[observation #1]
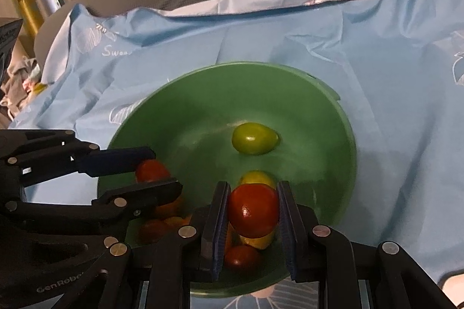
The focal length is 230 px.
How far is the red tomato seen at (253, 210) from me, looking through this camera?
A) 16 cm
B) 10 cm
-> B)
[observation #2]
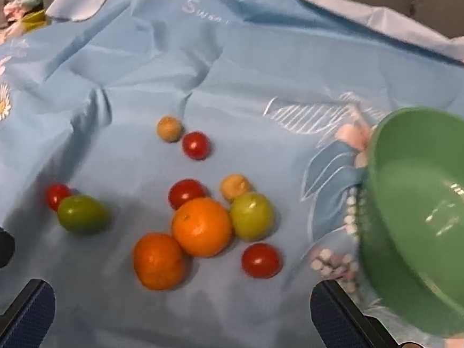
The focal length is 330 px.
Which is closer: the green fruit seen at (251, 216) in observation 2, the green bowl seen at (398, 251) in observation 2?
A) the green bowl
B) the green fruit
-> A)
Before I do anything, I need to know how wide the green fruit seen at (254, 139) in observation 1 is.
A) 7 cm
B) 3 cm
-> B)
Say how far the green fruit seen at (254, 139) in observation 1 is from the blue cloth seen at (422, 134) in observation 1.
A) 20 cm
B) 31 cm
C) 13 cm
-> A)
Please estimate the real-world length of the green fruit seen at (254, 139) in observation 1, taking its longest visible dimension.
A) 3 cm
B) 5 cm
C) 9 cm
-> B)
